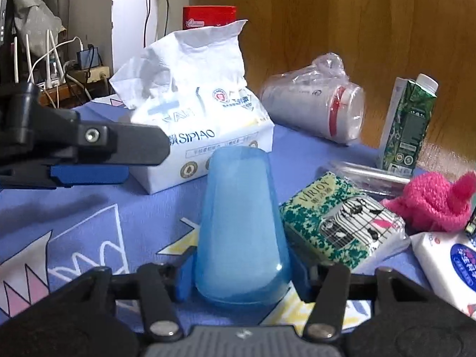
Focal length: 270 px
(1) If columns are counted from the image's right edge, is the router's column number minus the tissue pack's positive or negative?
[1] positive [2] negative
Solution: [1]
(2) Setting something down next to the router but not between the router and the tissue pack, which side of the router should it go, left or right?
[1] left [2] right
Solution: [1]
